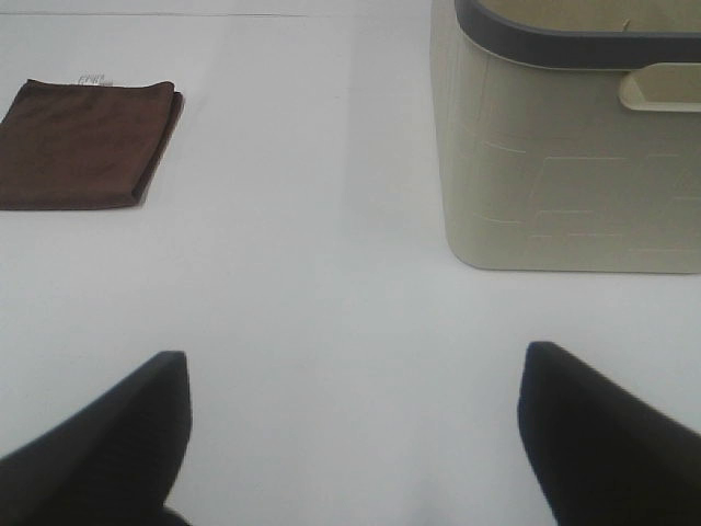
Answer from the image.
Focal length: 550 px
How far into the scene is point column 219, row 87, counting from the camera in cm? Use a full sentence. The distance between the camera and point column 219, row 87 comes out to 58.9cm.
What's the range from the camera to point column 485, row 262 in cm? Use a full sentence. The distance from the camera to point column 485, row 262 is 41.7cm.
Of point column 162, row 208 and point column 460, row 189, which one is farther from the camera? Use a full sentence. Depth comparison of point column 460, row 189 and point column 162, row 208: the farther is point column 162, row 208.
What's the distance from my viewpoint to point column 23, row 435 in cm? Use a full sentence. Judging by eye, point column 23, row 435 is 34.8cm from the camera.
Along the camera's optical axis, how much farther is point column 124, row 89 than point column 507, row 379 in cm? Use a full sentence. The offset in depth of point column 124, row 89 relative to point column 507, row 379 is 19.5cm.
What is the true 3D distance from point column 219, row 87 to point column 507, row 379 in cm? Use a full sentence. The distance of point column 219, row 87 from point column 507, row 379 is about 41.8cm.
